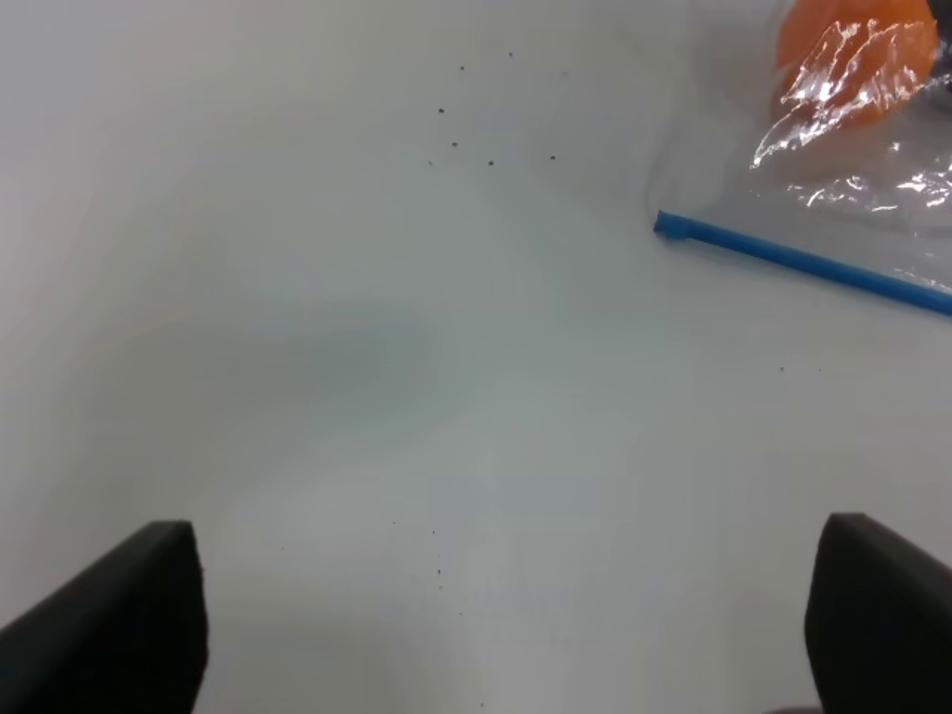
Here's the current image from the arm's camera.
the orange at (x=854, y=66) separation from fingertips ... 17.7 in
